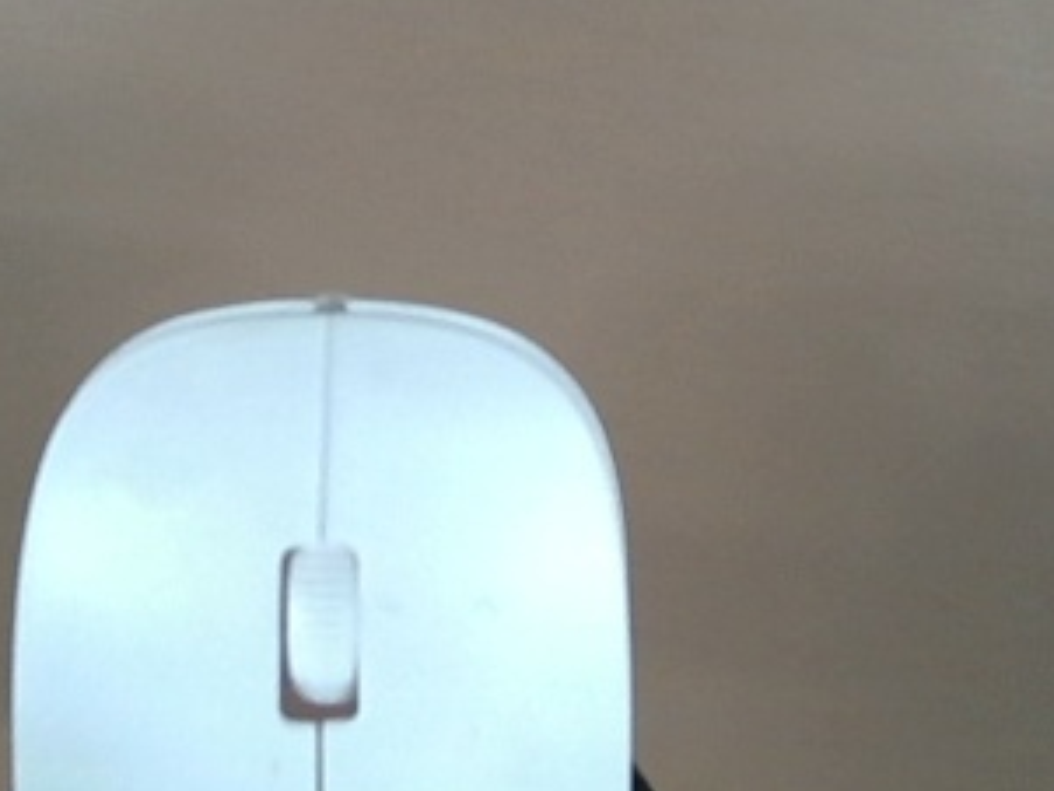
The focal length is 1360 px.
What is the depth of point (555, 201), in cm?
28.7
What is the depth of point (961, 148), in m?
0.277
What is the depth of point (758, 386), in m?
0.291
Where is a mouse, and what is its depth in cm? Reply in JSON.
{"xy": [323, 582], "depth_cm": 11.9}
